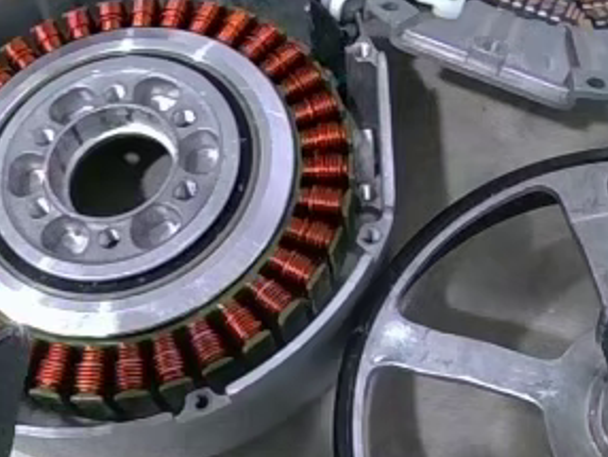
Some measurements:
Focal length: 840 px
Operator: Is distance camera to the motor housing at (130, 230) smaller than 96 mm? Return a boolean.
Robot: False
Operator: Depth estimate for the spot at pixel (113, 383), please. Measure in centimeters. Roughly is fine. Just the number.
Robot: 11
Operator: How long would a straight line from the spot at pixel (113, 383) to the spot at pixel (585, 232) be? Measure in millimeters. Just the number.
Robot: 74
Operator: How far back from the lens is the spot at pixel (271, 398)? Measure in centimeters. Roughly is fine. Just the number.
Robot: 11
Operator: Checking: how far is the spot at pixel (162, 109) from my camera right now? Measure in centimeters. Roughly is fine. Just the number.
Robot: 14
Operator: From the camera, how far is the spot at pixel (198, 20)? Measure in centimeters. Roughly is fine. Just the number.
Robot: 14
